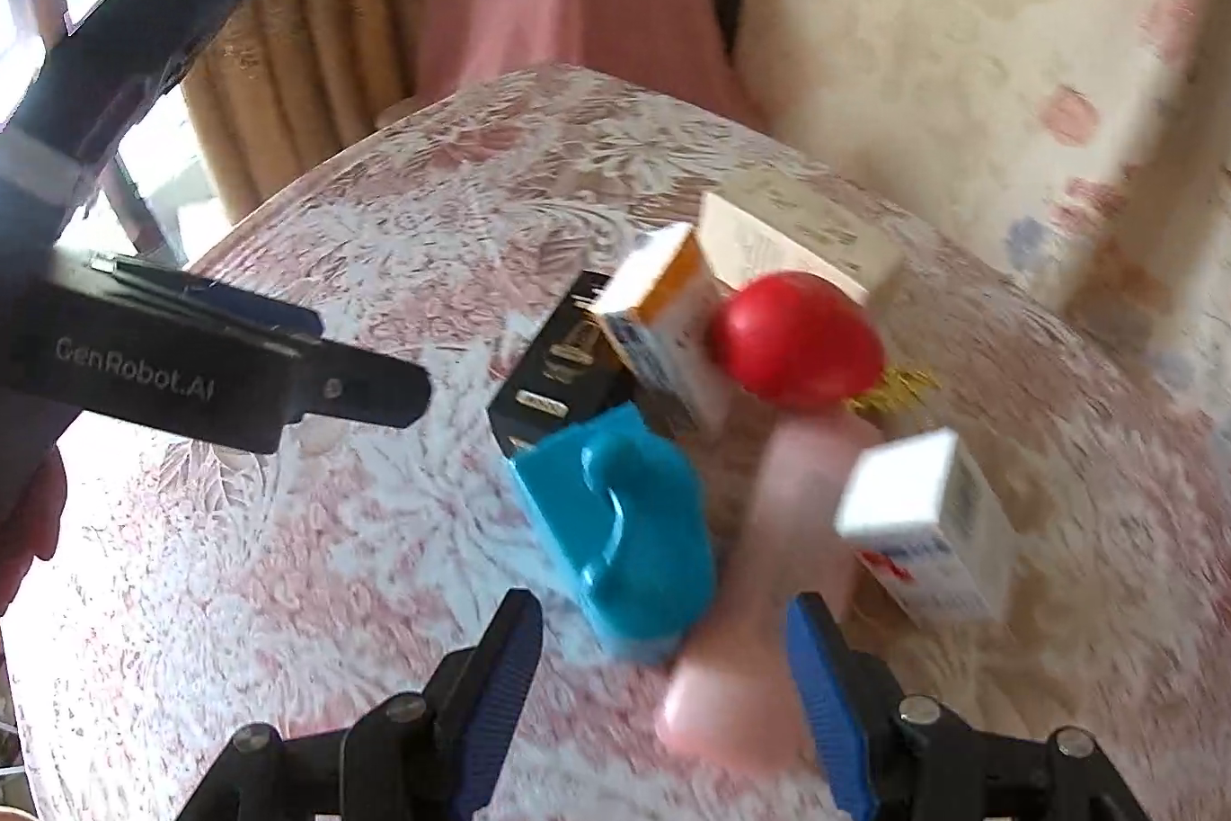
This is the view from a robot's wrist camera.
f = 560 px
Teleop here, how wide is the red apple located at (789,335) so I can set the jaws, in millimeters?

Something like 58 mm.

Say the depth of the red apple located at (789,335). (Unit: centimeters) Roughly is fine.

18 cm, roughly.

